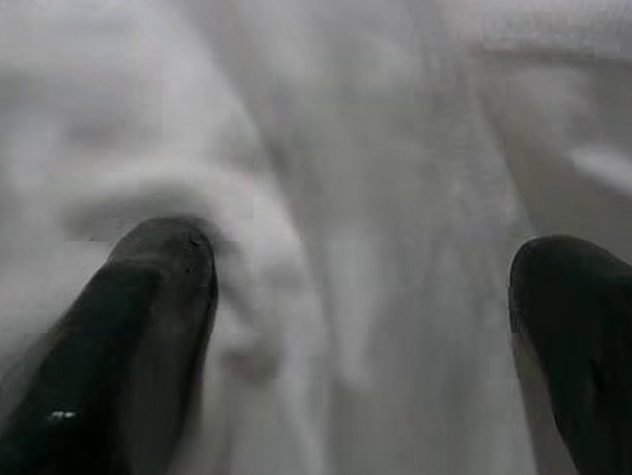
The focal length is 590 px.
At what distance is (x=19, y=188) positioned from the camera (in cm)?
9.3

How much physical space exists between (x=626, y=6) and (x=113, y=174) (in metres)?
0.092

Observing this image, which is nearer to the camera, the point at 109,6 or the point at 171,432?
the point at 171,432

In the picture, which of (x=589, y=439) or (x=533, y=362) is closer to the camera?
(x=589, y=439)

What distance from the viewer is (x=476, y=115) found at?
0.327 feet

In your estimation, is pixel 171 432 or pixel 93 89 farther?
pixel 93 89

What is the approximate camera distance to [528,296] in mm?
88

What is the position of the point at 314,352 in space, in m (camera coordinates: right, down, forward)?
(0.000, 0.018, 0.092)

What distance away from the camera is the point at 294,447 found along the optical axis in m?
0.091

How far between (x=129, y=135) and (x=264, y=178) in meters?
0.024

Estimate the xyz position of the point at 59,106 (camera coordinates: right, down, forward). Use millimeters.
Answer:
(-43, -22, 97)

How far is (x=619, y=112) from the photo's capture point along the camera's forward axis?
0.334 ft

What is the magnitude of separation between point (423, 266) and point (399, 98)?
28 mm

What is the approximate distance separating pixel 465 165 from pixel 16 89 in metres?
0.076

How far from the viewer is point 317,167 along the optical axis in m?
0.095

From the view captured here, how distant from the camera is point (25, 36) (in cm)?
10.0

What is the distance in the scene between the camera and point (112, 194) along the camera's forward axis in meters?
0.095

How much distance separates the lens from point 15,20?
101 mm

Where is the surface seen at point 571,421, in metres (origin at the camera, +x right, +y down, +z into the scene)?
(0.034, 0.025, 0.079)

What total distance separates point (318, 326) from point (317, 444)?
1.8 centimetres

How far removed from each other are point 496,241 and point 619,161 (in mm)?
26
